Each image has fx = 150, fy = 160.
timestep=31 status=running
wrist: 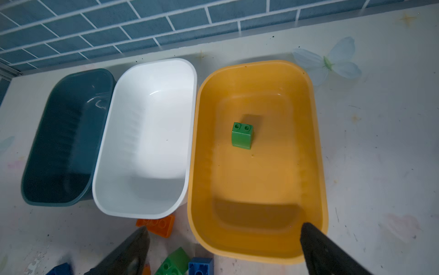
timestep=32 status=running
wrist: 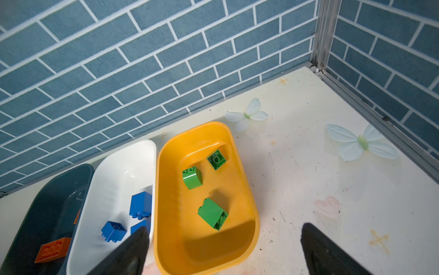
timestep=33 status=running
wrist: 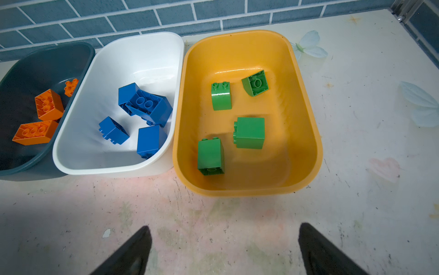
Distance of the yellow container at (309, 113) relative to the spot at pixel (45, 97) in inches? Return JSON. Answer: {"answer_in": 18.9}
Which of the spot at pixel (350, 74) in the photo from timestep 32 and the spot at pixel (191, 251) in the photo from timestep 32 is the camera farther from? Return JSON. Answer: {"answer": "spot at pixel (350, 74) in the photo from timestep 32"}
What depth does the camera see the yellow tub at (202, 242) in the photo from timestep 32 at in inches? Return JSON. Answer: {"answer_in": 10.9}
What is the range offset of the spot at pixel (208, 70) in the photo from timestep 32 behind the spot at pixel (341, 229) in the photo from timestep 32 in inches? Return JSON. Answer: {"answer_in": 7.7}
